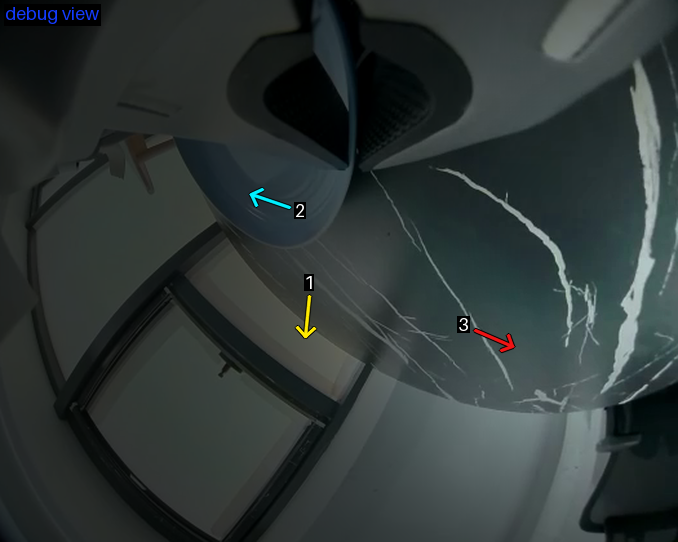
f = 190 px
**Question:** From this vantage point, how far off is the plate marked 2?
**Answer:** 0.196 metres.

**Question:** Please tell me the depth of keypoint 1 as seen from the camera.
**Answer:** 0.811 metres.

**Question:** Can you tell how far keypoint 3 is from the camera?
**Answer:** 0.152 metres.

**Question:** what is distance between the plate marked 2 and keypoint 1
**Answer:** 0.714 metres.

